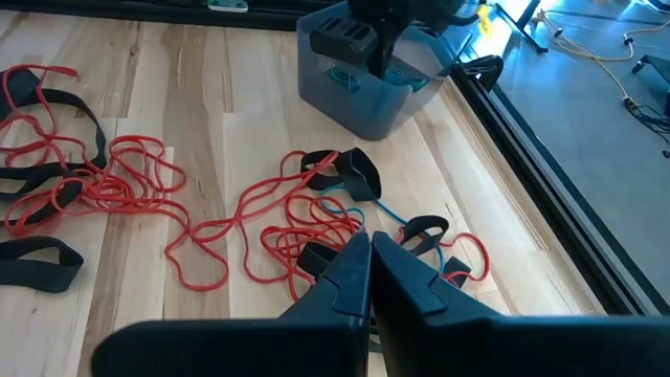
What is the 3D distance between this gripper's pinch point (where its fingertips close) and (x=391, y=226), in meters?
0.206

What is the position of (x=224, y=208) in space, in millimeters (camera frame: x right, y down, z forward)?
(-99, 17, 287)

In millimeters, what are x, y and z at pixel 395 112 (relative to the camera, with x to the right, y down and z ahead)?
(54, -76, 342)

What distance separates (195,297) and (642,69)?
377.0 centimetres

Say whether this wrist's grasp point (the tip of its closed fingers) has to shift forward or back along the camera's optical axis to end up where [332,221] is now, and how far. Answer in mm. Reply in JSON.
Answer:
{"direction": "forward", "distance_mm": 187}

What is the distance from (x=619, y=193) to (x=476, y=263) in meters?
2.034

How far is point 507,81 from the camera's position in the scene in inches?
91.78

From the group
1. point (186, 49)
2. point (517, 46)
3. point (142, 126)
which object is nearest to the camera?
point (142, 126)

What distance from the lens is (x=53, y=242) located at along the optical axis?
0.228 meters

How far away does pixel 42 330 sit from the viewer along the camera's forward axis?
0.209 m

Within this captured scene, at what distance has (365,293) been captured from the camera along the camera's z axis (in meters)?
0.067

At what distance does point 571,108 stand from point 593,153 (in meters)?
0.428

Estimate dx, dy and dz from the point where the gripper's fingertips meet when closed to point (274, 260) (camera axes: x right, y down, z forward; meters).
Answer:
(-0.063, 0.038, 0.159)

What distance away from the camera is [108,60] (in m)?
0.370

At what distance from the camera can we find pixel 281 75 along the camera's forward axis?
415 millimetres

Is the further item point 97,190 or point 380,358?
point 97,190

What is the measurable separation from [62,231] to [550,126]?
2407 mm

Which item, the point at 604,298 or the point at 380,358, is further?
the point at 604,298

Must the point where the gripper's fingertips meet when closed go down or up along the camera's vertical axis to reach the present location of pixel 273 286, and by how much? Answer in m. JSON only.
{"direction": "down", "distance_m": 0.055}

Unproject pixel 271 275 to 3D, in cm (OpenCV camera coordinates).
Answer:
(-5.3, 6.7, 26.0)

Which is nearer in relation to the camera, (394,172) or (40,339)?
(40,339)

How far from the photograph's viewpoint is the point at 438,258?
0.298m

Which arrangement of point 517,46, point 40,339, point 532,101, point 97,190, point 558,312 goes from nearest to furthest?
1. point 40,339
2. point 97,190
3. point 558,312
4. point 532,101
5. point 517,46

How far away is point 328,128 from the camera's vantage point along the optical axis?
37.4cm

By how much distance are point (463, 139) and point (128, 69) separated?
38.9 centimetres

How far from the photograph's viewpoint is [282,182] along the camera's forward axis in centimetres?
31.5

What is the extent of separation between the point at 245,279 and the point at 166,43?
1.047 feet
